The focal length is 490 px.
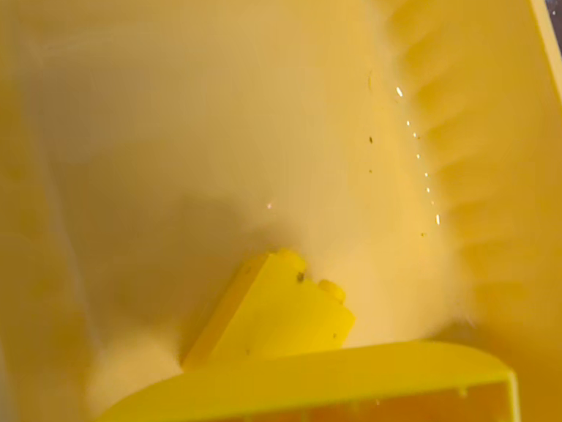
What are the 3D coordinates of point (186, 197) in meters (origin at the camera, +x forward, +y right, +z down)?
(0.167, -0.031, -0.004)

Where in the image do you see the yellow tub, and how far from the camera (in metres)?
[519,91], 0.160 metres

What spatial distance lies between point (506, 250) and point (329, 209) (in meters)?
0.068

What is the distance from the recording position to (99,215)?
0.507 feet

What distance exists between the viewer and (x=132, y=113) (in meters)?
0.164

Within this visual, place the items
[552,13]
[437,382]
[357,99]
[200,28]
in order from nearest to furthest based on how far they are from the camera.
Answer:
[437,382]
[200,28]
[357,99]
[552,13]

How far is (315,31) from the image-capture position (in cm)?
19.6

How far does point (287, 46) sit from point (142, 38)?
5.3cm

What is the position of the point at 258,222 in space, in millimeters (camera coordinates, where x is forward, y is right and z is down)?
(175, -7, 4)

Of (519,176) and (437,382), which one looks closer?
(437,382)

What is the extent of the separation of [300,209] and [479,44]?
0.084m

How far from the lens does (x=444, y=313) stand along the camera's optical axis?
7.80 inches

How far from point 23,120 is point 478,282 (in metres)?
0.169

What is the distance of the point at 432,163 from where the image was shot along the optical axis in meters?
0.200

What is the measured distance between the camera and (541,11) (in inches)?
5.93

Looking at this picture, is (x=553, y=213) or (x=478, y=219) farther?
(x=478, y=219)

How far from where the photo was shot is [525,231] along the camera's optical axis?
0.560ft

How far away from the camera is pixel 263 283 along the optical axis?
13.8 cm
